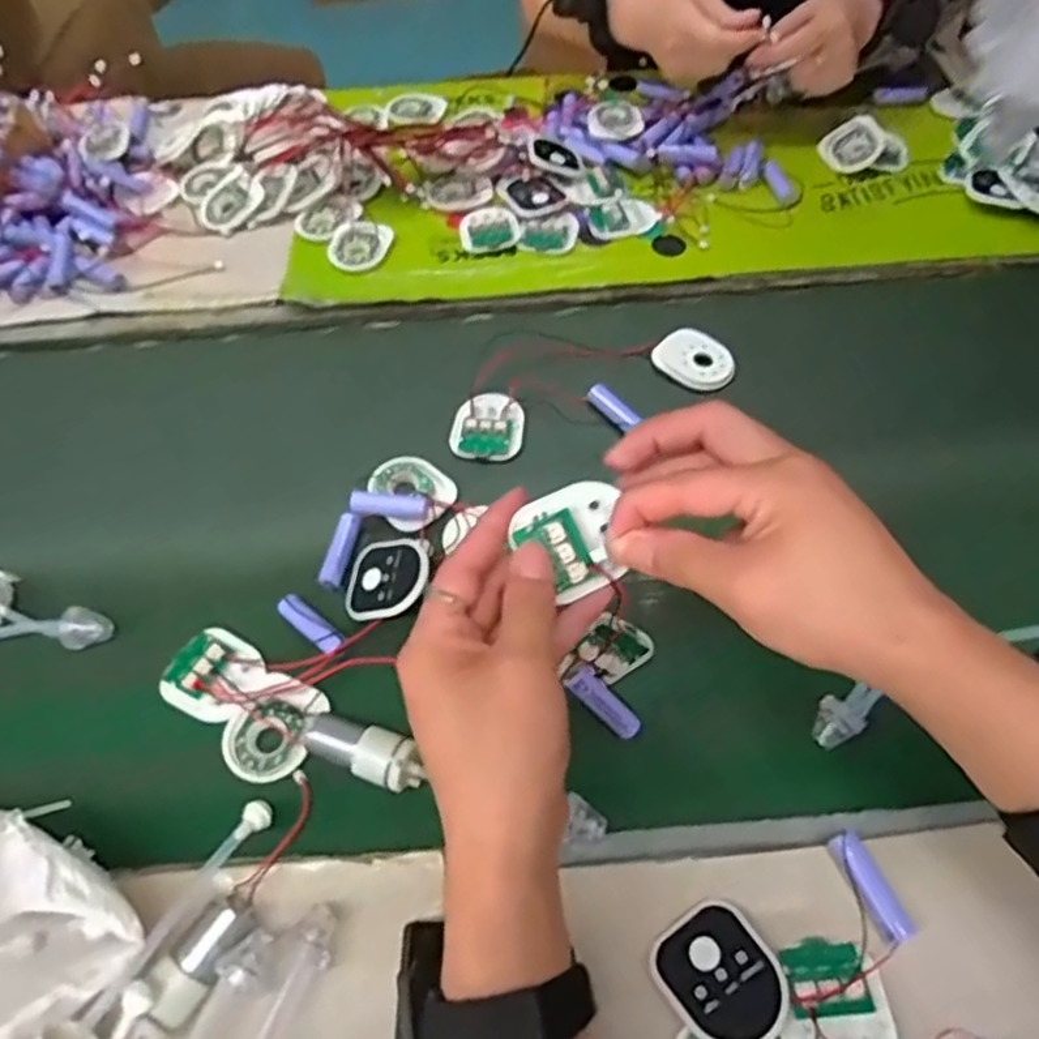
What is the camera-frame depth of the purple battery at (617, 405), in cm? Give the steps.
Edge pixels: (589, 388), (634, 428)
Physical size parallel to the image plane ≈ 4.2 cm
Apparent size = sqrt((634 - 589)^2 + (428 - 388)^2) = 60 px
Focal length ≈ 800 px
Distance from the camera = focal length * physical size / apparent size = 800 * 4.2 / 60 = 56.0 cm
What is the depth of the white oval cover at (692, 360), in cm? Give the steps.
Edge pixels: (661, 340), (730, 383)
Physical size parallel to the image plane ≈ 6.0 cm
Apparent size = sqrt((730 - 661)^2 + (383 - 340)^2) = 81 px
Distance from the camera = focal length * physical size / apparent size = 800 * 6.0 / 81 = 59.3 cm
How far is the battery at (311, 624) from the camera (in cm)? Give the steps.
Edge pixels: (280, 599), (339, 649)
Physical size parallel to the image plane ≈ 4.6 cm
Apparent size = sqrt((339 - 280)^2 + (649 - 599)^2) = 77 px
Distance from the camera = focal length * physical size / apparent size = 800 * 4.6 / 77 = 47.8 cm
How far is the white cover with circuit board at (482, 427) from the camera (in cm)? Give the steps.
Edge pixels: (450, 428), (525, 428)
Physical size parallel to the image plane ≈ 5.3 cm
Apparent size = 525 - 450 = 75 px
Distance from the camera = focal length * physical size / apparent size = 800 * 5.3 / 75 = 56.5 cm
